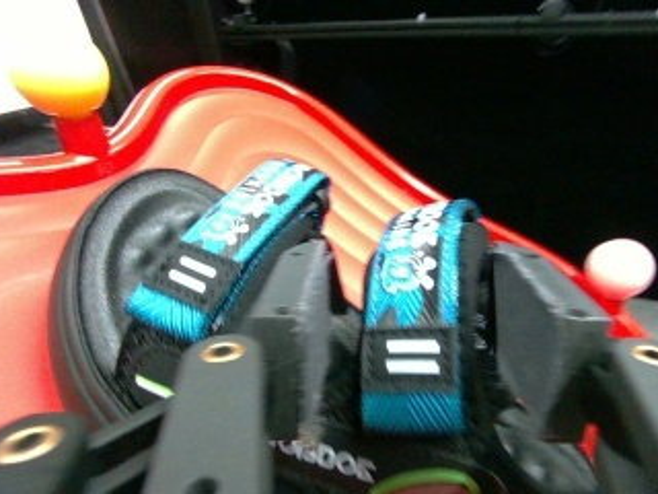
**Looking at this photo, what's the depth of the point at [344, 138]? (in millimetres)**
Around 280 mm

**Which of the point at [447, 25] and the point at [144, 145] is at the greater distance from the camera?**
The point at [447, 25]

**I'm trying to tell which is farther from the camera, the point at [188, 116] or the point at [441, 68].**
The point at [441, 68]

**How long would a straight line from the point at [447, 25] to the point at [426, 138] be? (in millimetres)**
Around 369 mm

**Range to the point at [426, 138]? (in millimetres)**
Around 1392 mm

**How far away from the viewer does the point at [630, 196] sit? (in millimetres)**
Around 1225 mm

**Based on this photo, what's the distance between the point at [630, 196] and the point at [344, 138]? (in millimetres)**
Around 1289 mm

**how far between the point at [188, 116] and the point at [441, 68]
(in millimetres)**
Around 1162 mm

